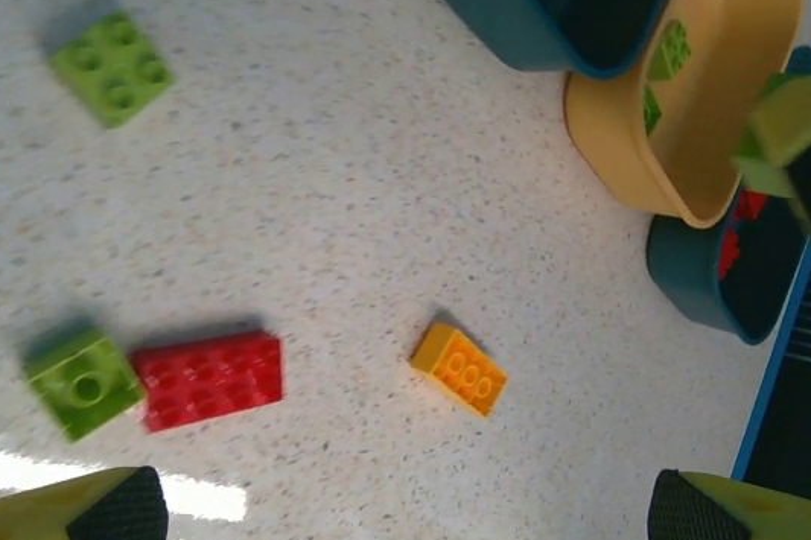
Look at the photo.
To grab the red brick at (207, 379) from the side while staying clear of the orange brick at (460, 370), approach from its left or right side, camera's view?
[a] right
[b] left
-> b
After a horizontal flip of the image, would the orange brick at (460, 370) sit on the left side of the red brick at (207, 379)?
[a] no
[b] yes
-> b
